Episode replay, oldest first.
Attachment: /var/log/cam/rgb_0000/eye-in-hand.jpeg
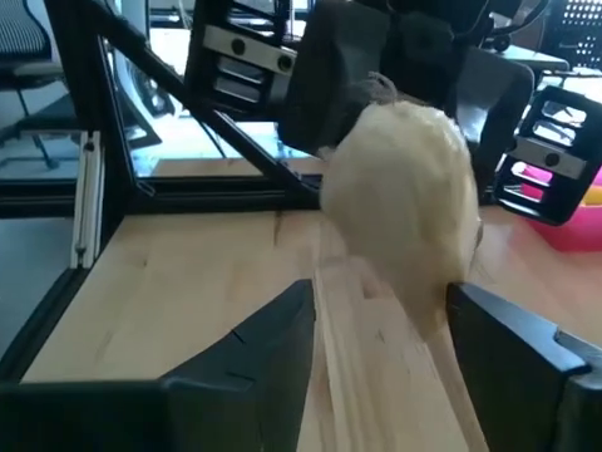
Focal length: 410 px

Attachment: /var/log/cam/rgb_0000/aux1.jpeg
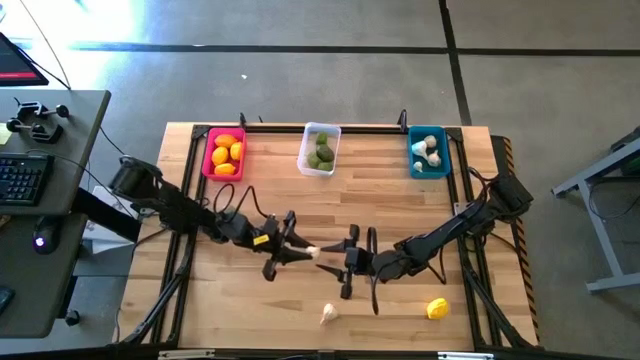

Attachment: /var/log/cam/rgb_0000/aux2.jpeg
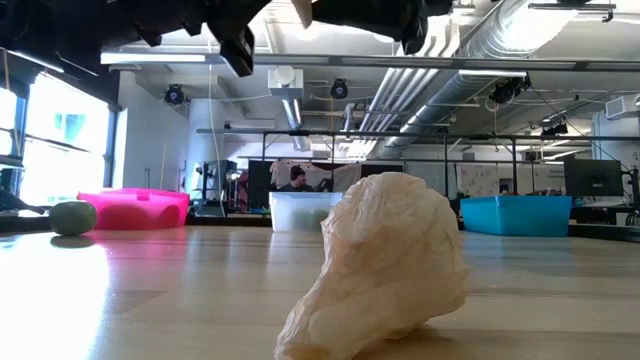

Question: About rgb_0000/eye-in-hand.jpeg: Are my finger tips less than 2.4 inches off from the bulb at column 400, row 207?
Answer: Yes

